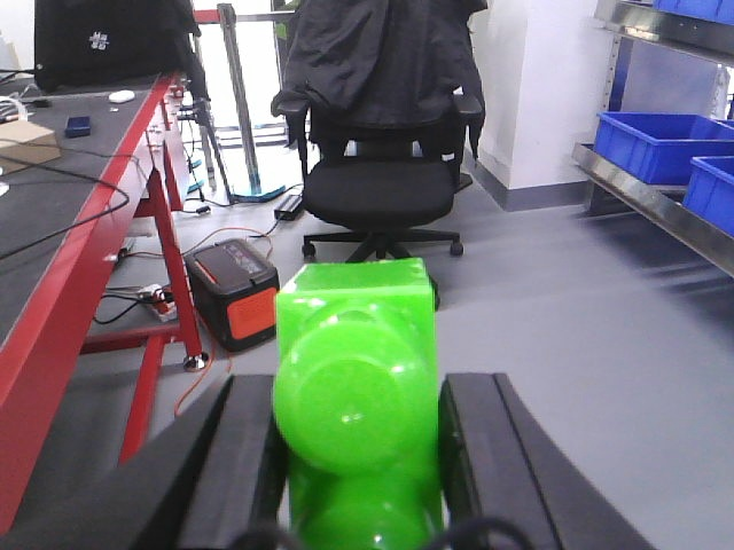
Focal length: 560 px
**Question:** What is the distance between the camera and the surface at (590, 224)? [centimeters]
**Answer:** roughly 238.3 cm

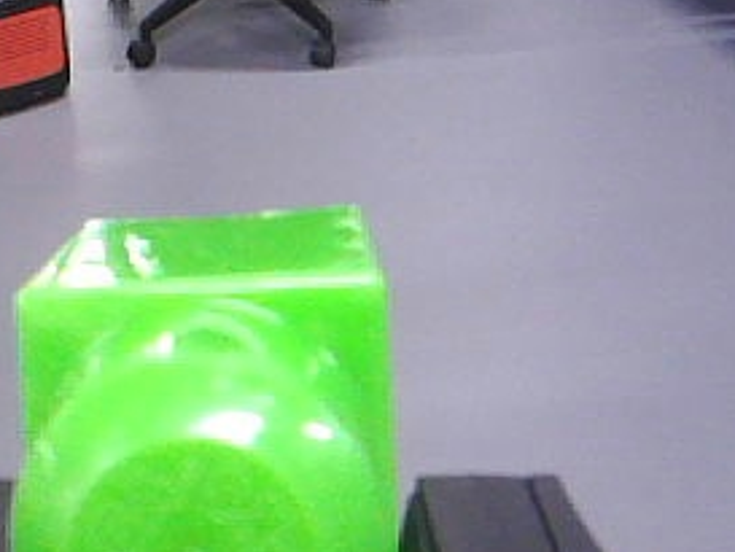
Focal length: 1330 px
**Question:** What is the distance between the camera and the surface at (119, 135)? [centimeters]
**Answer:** roughly 244.3 cm

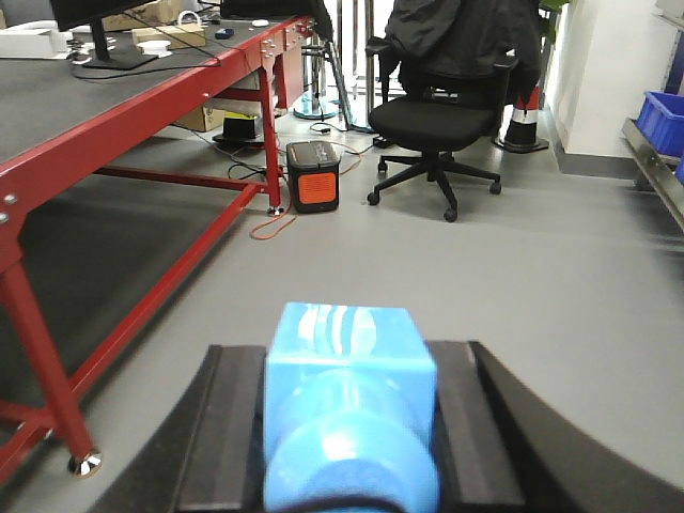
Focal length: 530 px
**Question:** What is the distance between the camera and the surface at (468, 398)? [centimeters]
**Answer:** roughly 9.4 cm

